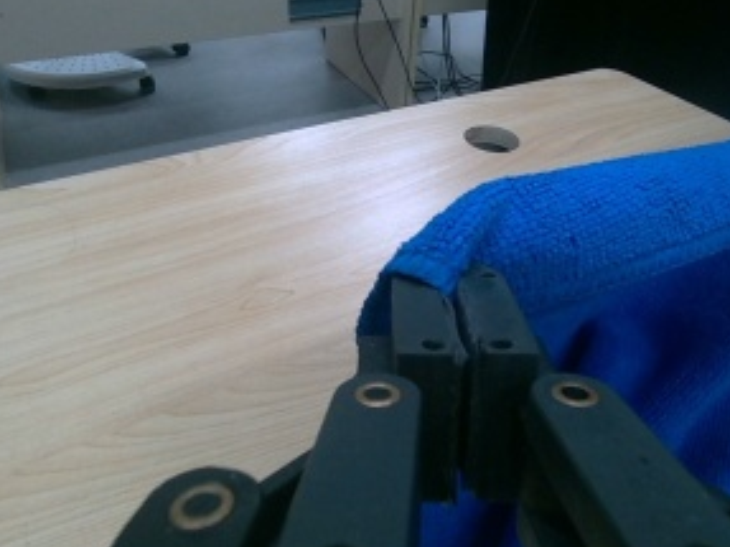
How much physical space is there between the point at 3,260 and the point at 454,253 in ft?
1.076

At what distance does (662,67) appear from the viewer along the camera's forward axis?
1164mm

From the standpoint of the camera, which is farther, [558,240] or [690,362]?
[690,362]

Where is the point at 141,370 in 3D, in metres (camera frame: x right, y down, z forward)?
(-0.112, 0.049, 0.281)

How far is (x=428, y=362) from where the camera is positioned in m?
0.078

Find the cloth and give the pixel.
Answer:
(710,237)

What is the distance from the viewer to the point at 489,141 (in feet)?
1.578

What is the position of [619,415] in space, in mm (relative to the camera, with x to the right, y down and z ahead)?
(31, 17, 65)

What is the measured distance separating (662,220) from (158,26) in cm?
144.8

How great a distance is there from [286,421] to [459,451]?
0.193 m

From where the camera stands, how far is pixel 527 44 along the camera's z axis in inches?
56.88

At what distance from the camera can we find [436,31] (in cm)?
214.7

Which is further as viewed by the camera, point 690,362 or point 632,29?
point 632,29

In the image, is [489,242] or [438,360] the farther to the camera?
[489,242]

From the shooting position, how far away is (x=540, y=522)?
6.9 centimetres

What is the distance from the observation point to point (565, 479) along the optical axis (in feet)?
0.193

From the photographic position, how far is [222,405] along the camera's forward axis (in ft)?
0.873

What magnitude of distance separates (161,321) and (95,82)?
1.697 meters
